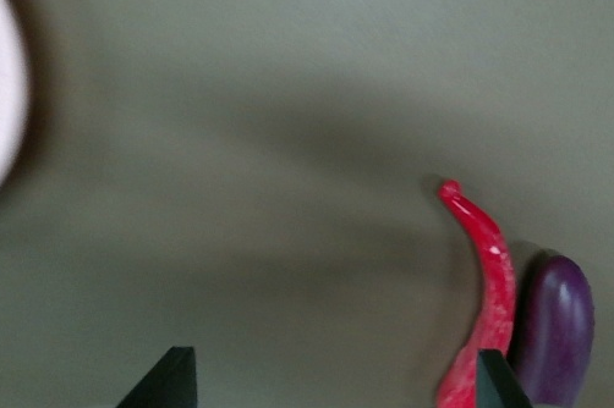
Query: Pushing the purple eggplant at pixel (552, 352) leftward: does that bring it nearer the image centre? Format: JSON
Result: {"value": "yes"}
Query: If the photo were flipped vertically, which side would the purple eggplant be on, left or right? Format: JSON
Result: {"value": "right"}
